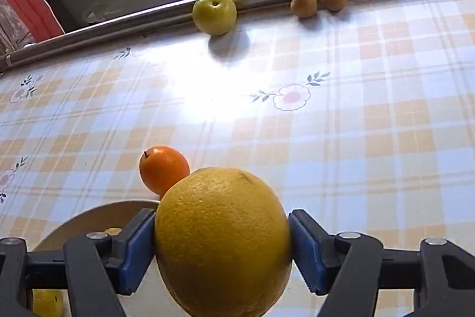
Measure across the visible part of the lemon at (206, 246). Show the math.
Real size ≈ 4.2 cm
Endpoints: (155, 246), (291, 246)
Size in pixels = 291 - 155 = 136 px
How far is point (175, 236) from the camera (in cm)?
11.4
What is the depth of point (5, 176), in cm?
39.7
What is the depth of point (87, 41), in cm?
52.2
